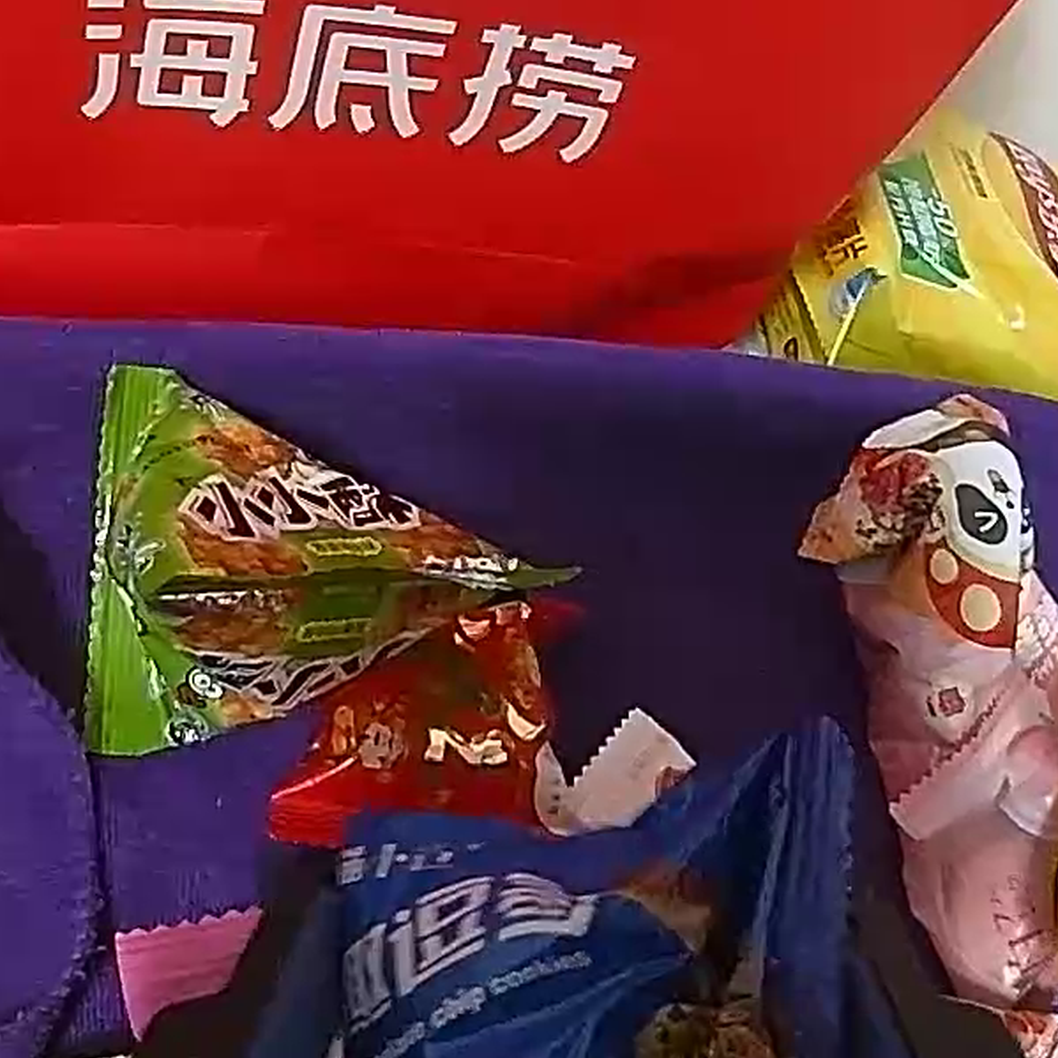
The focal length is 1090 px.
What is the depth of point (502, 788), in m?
0.183
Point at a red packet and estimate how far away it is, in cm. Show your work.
Pixel: (423, 730)
Edges: (313, 739), (547, 712)
Apparent size = sqrt((547 - 313)^2 + (739 - 712)^2) = 236 px
True size ≈ 4.1 cm
Depth = focal length * true size / apparent size = 1090 * 4.1 / 236 = 18.9 cm
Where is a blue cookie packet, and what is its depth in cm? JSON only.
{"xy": [581, 977], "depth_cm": 10.4}
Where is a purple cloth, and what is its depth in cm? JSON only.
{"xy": [16, 765], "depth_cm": 17.3}
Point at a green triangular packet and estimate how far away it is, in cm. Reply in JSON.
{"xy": [246, 553], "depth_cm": 15.1}
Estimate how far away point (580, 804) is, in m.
0.200
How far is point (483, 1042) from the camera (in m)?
0.103
